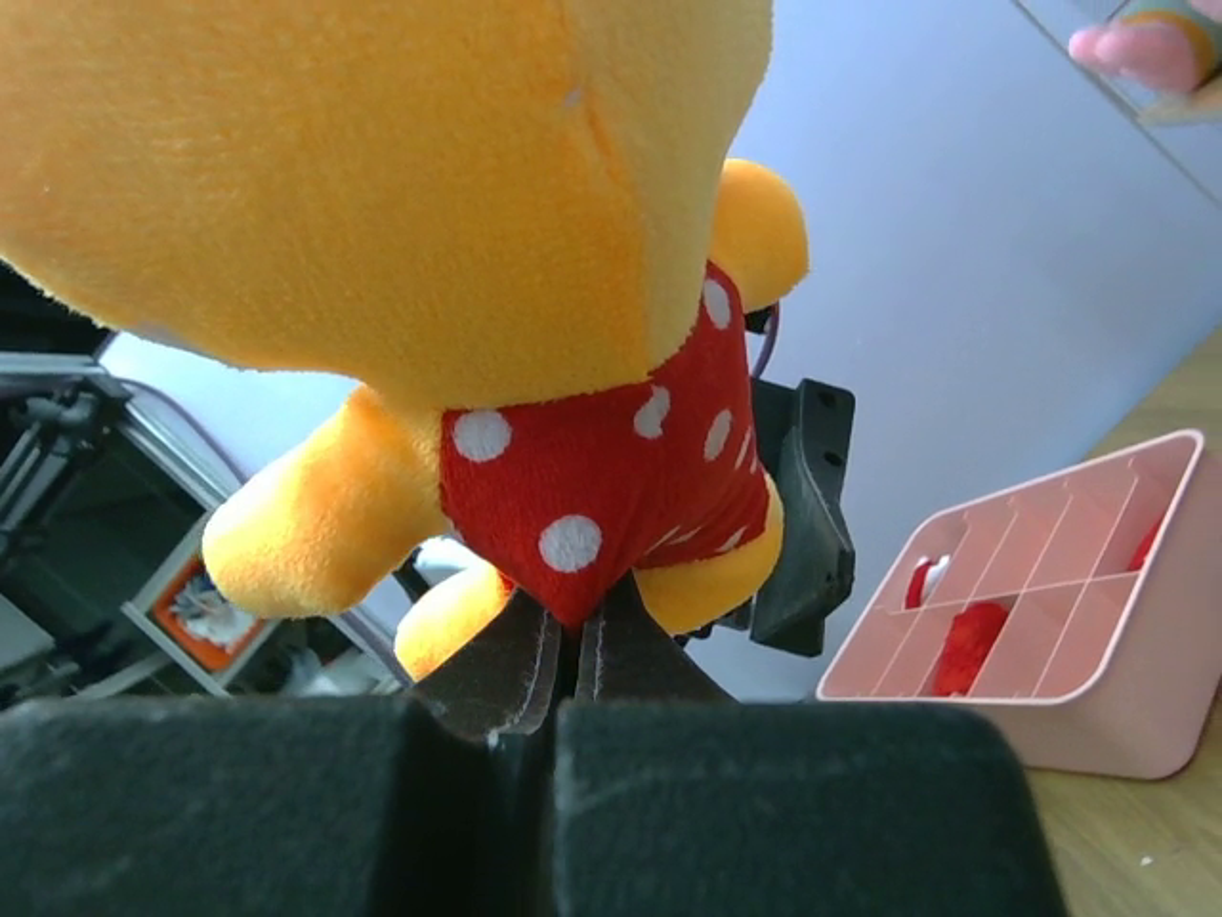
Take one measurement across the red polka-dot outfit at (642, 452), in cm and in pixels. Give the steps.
True size ≈ 4.9 cm
Opposite edges: (472, 549), (750, 392)
Size in the image = √((750 − 472)² + (549 − 392)²) = 319 px
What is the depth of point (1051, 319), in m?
0.81
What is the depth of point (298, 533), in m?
0.11
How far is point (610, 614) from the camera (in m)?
0.10
